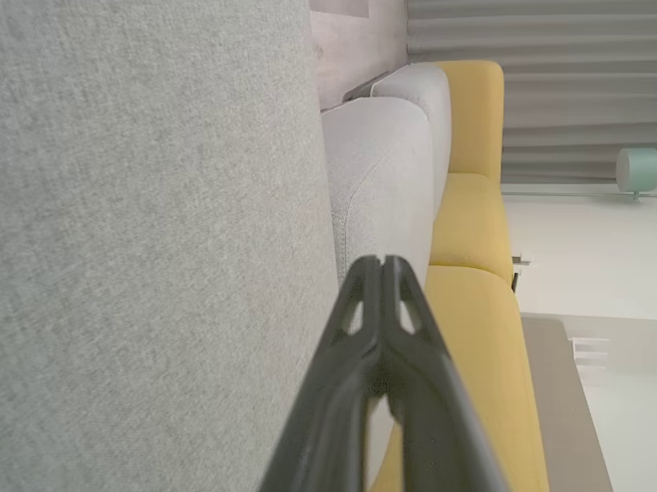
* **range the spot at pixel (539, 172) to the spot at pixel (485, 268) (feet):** 7
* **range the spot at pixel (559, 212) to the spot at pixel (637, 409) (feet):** 5
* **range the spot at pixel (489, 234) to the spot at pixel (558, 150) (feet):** 6
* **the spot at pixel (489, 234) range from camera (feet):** 6
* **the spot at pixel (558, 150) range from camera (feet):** 11
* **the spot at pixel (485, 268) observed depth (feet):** 6
